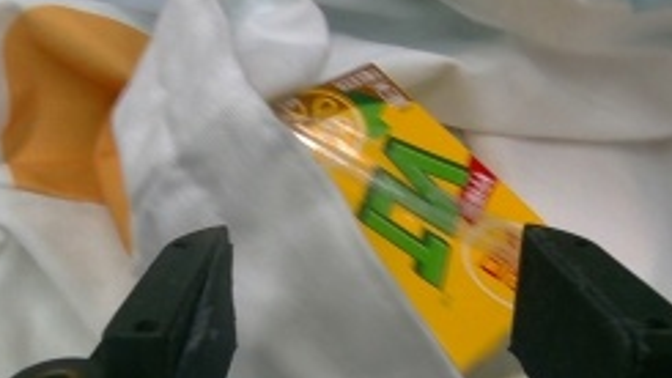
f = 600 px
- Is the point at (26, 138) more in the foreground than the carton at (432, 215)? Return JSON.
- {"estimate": false}
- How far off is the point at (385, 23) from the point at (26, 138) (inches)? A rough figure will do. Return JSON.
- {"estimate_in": 6}
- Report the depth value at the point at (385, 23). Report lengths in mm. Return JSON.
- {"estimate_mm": 249}
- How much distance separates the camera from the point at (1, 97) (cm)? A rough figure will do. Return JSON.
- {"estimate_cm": 21}
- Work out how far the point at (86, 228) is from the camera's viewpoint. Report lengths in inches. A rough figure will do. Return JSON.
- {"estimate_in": 8}
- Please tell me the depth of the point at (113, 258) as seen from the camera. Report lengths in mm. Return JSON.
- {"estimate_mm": 189}
